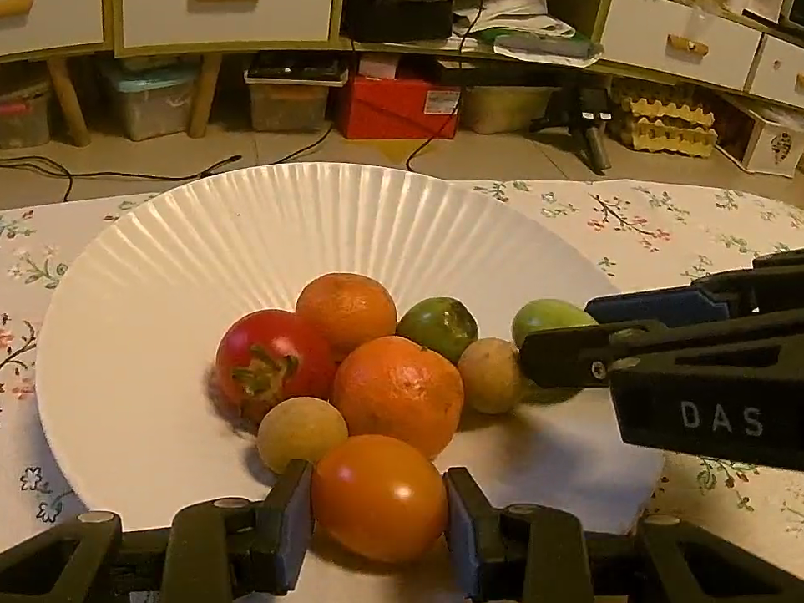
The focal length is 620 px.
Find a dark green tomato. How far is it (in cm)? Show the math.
Location: (436, 325)
Edges: (411, 308), (474, 341)
Span in pixels = √((474 − 411)² + (341 − 308)²) = 71 px
Real span ≈ 2.5 cm
Distance = focal length × real span ÷ span in pixels = 620 × 2.5 ÷ 71 = 21.8 cm
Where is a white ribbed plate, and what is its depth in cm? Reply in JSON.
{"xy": [310, 217], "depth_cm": 26.6}
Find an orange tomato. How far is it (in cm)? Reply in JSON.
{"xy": [378, 497], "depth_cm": 13.5}
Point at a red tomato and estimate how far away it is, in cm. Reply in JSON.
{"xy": [270, 362], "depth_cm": 18.6}
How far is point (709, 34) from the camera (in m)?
1.135
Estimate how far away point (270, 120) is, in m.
1.120
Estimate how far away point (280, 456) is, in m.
0.172
